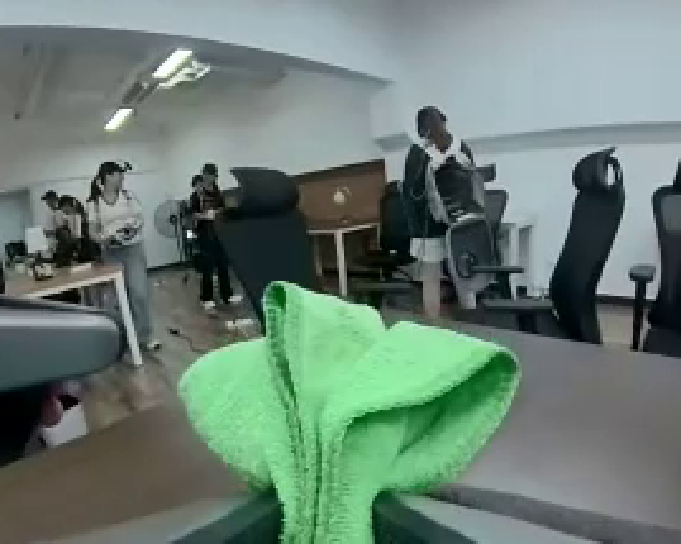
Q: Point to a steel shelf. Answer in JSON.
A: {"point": null}
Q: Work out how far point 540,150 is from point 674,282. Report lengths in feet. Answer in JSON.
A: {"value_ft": 6.9}
